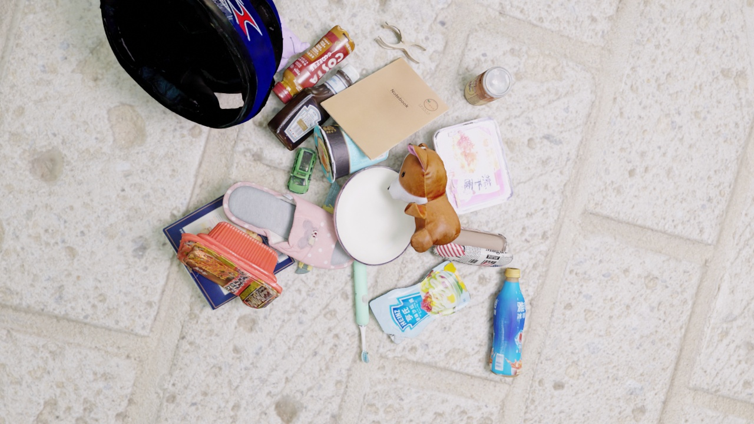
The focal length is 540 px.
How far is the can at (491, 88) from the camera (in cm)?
104.7
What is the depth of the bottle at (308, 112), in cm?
102.0
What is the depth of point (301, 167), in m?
1.024
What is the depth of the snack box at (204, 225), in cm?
102.3
